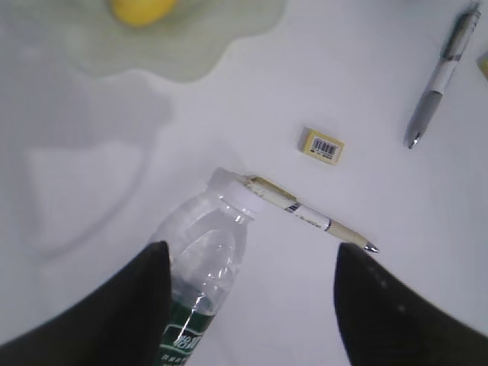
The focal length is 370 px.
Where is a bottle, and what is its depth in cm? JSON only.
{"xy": [203, 232], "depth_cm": 33.3}
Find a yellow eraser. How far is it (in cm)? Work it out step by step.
Location: (321, 146)
Edges: (305, 140), (340, 154)
Size in the image = √((340 - 305)² + (154 - 140)²) = 38 px
Actual size ≈ 3.4 cm
Depth = focal length · actual size / size in the image = 370 · 3.4 / 38 = 33.1 cm
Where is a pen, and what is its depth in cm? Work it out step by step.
Location: (270, 192)
Edges: (244, 177), (370, 251)
Size in the image = √((370 - 244)² + (251 - 177)²) = 146 px
Actual size ≈ 13.6 cm
Depth = focal length · actual size / size in the image = 370 · 13.6 / 146 = 34.5 cm
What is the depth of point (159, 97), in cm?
32.2
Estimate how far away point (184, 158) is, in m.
0.33
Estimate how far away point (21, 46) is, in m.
0.31
